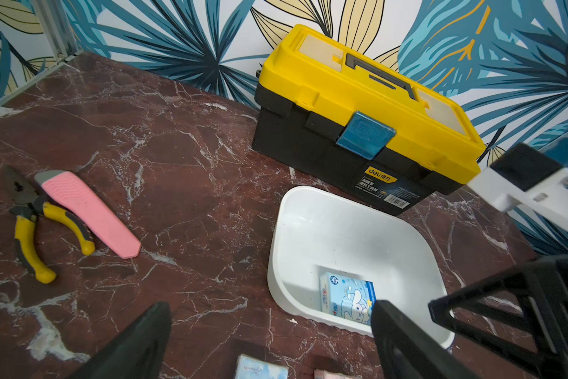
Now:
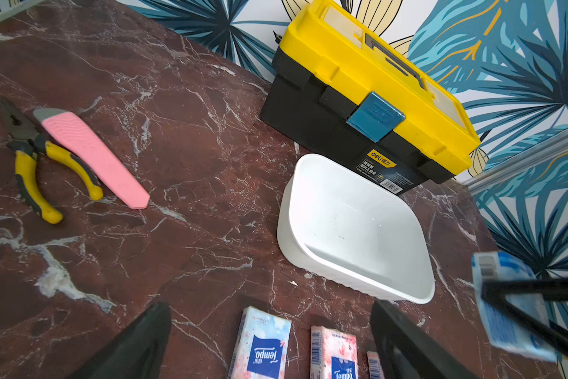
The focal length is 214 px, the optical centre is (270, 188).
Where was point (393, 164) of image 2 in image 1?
[394, 179]
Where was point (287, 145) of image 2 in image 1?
[282, 171]
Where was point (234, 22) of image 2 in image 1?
[221, 62]
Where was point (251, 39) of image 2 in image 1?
[240, 73]
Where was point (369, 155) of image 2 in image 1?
[366, 172]
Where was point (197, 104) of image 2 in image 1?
[189, 144]
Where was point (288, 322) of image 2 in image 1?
[284, 370]
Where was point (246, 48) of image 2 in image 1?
[236, 83]
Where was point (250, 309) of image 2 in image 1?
[242, 358]
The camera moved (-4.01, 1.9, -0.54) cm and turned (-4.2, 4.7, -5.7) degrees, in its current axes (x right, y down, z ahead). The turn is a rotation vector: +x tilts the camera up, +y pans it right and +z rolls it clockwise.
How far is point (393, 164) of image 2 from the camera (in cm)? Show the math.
Match in image 1: (394, 179)
Lens distortion: small
Corrected for the turn = (394, 179) rotated by (4.2, -4.7, 5.7) degrees = (373, 175)
Shift in x = 373 - 393 = -20 px
Pixels from centre = 373 - 270 = 103 px
Depth = (focal length × move right - pixels from centre × move ahead) / shift = (214 × (-4.01) - 103 × (-0.54)) / (-20) = (-858.14 - (-55.62)) / (-20) = -802.52 / (-20) = 40.1 cm
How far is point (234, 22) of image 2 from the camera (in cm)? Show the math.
Match in image 1: (221, 62)
Lens distortion: small, but non-square pixels can throw off triangulation
Depth ≈ 44.6 cm
